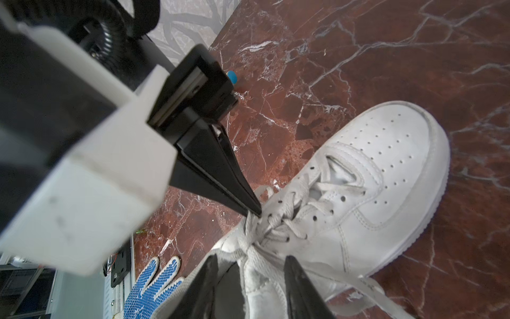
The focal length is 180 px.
For a person standing opposite the camera and facing it, which side of the shoe @ (355, 208) is the blue-dotted glove @ (146, 297) on from their point of view, right or left?
[1] left [2] right
-> [2] right
If we keep only the pixel columns to the left of the shoe @ (355, 208)'s center, is the blue-dotted glove @ (146, 297)'s center kept?
[1] yes [2] no
-> [1] yes
Suppose a person claims the blue-dotted glove @ (146, 297) is closer to the lens than the shoe @ (355, 208). Is that person wrong or right?
[1] right [2] wrong
-> [2] wrong
